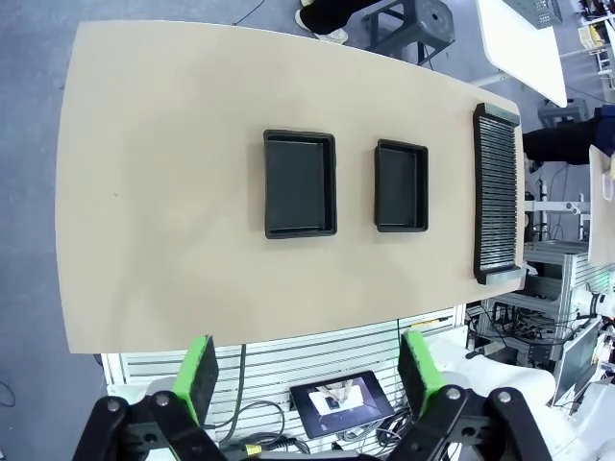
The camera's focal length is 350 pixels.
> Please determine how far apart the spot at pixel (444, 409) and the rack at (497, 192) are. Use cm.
90.9 cm.
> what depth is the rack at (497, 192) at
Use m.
0.845 m.
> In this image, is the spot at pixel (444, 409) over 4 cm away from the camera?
Yes.
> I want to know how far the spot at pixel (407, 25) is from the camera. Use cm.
137.0 cm.
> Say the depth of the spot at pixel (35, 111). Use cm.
105.7 cm.
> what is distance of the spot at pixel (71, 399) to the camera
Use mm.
1188 mm.
